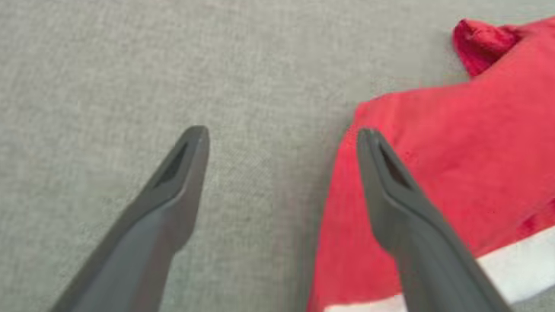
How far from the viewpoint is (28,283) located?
12.4 centimetres

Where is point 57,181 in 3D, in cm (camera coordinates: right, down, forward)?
(-8.0, 0.9, 13.5)

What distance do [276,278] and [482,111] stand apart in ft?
0.381

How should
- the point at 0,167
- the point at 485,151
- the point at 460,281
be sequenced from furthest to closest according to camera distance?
the point at 485,151 > the point at 0,167 > the point at 460,281

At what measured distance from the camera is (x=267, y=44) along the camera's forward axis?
18.4cm

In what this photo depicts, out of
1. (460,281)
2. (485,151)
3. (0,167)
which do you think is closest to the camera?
(460,281)

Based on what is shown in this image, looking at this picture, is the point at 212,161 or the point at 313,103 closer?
the point at 212,161

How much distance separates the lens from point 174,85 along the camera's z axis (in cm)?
16.0

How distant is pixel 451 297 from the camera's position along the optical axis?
6.5cm

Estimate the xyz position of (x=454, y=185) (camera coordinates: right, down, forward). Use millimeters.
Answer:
(72, 12, 154)

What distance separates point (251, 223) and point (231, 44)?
0.280ft

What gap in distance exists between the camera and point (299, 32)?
0.635ft

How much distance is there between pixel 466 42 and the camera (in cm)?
22.5

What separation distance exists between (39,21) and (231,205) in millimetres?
113

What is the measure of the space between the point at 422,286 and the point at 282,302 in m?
0.090

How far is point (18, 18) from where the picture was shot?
148 millimetres

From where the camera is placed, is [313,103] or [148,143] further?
[313,103]

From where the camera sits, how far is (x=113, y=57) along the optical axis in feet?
0.510

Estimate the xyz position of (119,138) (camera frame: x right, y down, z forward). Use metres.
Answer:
(-0.062, -0.007, 0.146)

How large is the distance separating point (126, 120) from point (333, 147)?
0.302 ft

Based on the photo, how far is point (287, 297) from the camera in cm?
15.0

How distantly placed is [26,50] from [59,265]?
0.086 metres
